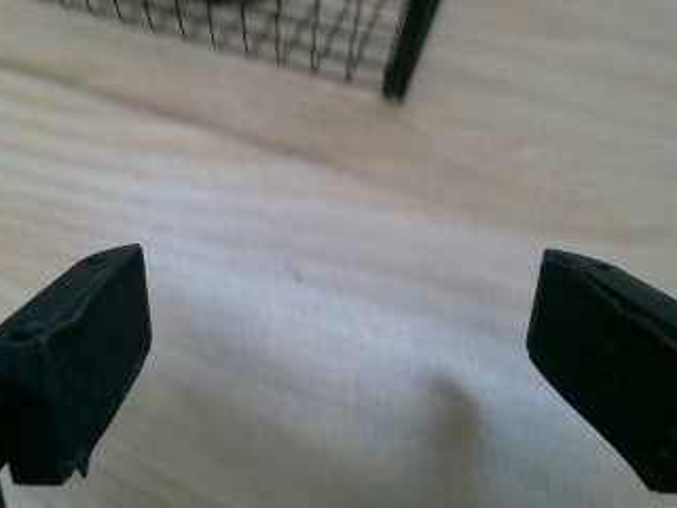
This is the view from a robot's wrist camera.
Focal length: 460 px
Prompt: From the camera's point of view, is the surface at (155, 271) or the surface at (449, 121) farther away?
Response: surface at (449, 121)

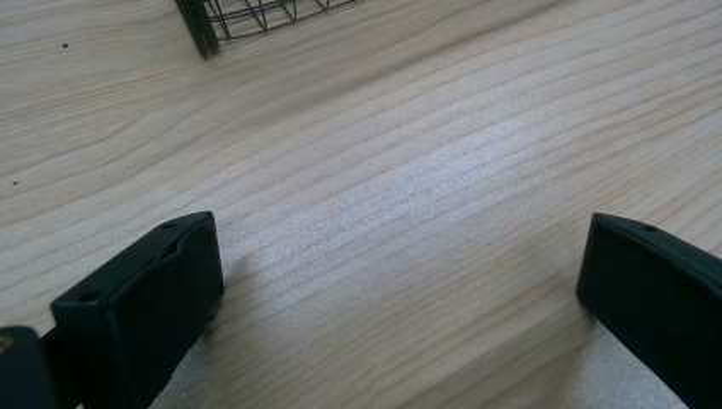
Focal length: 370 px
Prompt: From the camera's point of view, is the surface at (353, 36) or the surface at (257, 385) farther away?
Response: surface at (353, 36)

